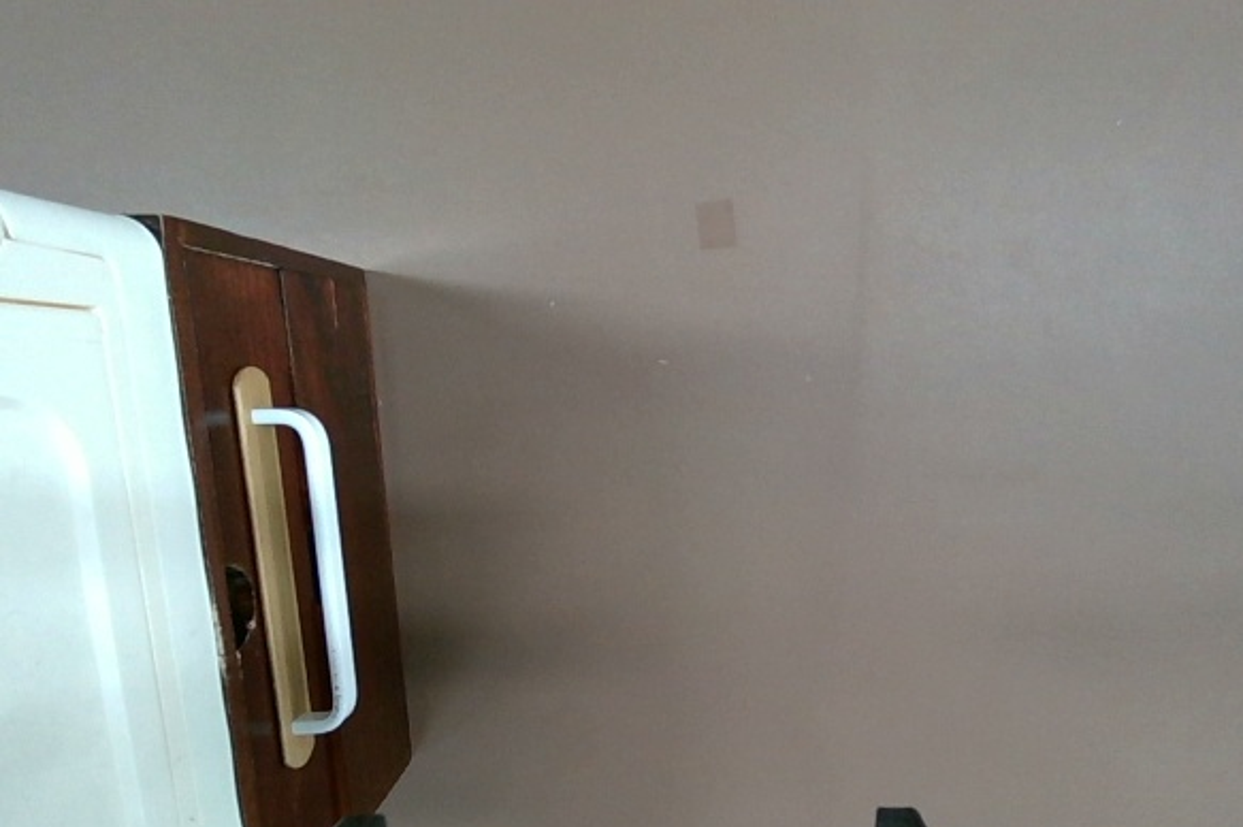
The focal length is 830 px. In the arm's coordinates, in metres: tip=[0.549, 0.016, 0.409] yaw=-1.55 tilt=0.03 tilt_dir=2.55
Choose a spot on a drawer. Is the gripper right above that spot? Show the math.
Drawer: at (374, 553)
Going straight down, the gripper lands at: (678, 481)
Error right in the image ≈ -0.199 m
Error up in the image ≈ -0.039 m
Image right, in the arm's axes = (cos(yaw), sin(yaw)) = (cos(-1.55), sin(-1.55)) = (0.021, -1.000)
Image up, in the arm's axes = (-sin(yaw), cos(yaw)) = (1.000, 0.021)
Move = error right * image right + error up * image up = -0.199 * (0.021, -1.000) + (-0.039) * (1.000, 0.021) = (-0.043, 0.198) m
New position = tip + move = (0.549, 0.016) + (-0.043, 0.198) = (0.506, 0.214) m
Length of the move = sqrt((-0.043)^2 + 0.198^2) = 0.203 m
Lined up (within 0.02 m)? 0.203 >= 0.02, so no
